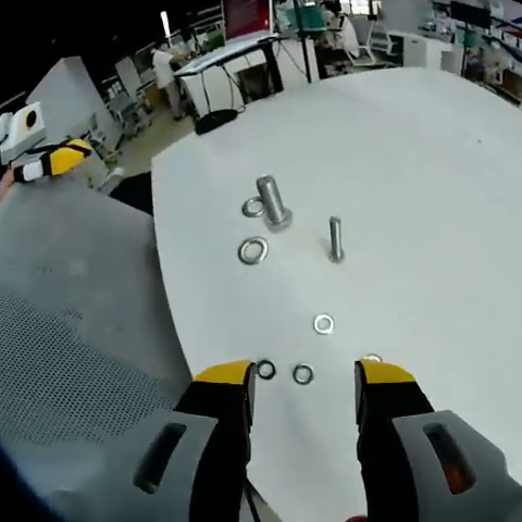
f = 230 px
Estimate the width of the small metal washer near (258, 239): is it above 50 mm?
[a] No [b] Yes
-> a
So if the metal cylinder near (280, 216) were to go to where the small metal washer near (258, 239) is, what's that move in the camera's left/right, up/down and forward/back?
[a] right 26 mm / down 24 mm / forward 12 mm [b] left 26 mm / up 24 mm / forward 12 mm [c] right 26 mm / up 24 mm / forward 12 mm [d] left 26 mm / down 24 mm / forward 12 mm
-> d
